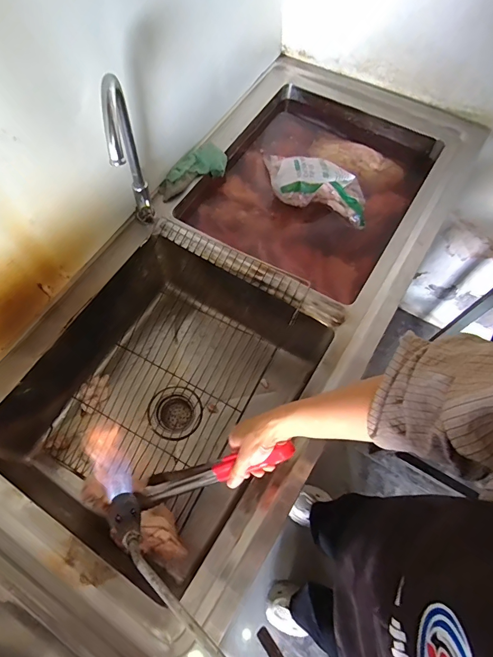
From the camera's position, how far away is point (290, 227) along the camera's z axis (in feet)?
2.98

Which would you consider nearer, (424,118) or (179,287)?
(179,287)

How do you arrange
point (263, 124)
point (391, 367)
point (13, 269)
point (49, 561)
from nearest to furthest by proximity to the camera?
point (391, 367) < point (49, 561) < point (13, 269) < point (263, 124)

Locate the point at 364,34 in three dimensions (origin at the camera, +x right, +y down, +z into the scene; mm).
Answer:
(299, -760, 1061)

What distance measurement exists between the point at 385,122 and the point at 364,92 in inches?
4.07

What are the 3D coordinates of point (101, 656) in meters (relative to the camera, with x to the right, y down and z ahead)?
(-0.185, 0.417, 0.473)

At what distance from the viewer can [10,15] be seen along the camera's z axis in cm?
46.3

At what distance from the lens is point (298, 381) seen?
0.90 m

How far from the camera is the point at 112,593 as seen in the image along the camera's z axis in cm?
50.7

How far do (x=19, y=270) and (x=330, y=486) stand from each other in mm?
1131

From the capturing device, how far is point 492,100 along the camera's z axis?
94.9 cm

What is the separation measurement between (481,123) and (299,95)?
0.44 meters

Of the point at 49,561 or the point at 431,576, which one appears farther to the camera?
the point at 49,561

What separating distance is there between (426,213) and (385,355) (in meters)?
0.89

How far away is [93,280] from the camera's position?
29.26 inches

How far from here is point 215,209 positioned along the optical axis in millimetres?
899

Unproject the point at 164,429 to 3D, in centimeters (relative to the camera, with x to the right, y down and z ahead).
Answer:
(-17.2, 20.9, 79.5)

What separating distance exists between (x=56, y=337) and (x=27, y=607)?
0.40 metres

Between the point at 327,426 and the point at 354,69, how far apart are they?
93.7 centimetres

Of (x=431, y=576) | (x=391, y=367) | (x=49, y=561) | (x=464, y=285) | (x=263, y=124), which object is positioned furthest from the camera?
(x=464, y=285)

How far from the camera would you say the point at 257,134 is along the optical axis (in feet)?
3.21

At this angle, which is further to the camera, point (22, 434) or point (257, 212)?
point (257, 212)

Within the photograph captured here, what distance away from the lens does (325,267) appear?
86.1 centimetres
